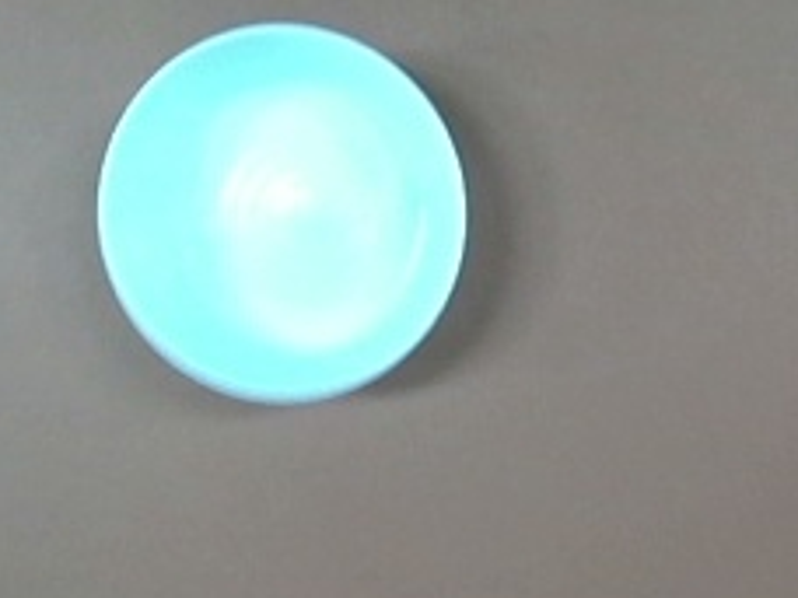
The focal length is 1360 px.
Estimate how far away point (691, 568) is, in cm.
50.3
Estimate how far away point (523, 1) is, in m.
0.472
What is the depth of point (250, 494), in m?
0.500
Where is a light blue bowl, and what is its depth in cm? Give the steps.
Position in the image: (281, 187)
Opposite edges: (281, 26), (281, 403)
Span in pixels = 403 - 26 = 377 px
True span ≈ 12.5 cm
Distance = focal length × true span / span in pixels = 1360 × 12.5 / 377 = 45.1 cm
